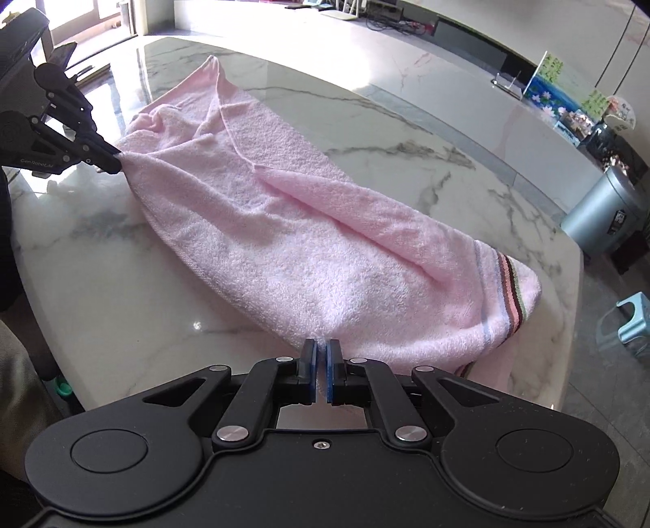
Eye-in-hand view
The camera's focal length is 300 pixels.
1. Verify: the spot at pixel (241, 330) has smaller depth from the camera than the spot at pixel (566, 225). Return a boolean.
True
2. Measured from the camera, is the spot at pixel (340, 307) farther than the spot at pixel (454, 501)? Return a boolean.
True
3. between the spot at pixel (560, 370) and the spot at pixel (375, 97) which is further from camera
The spot at pixel (375, 97).
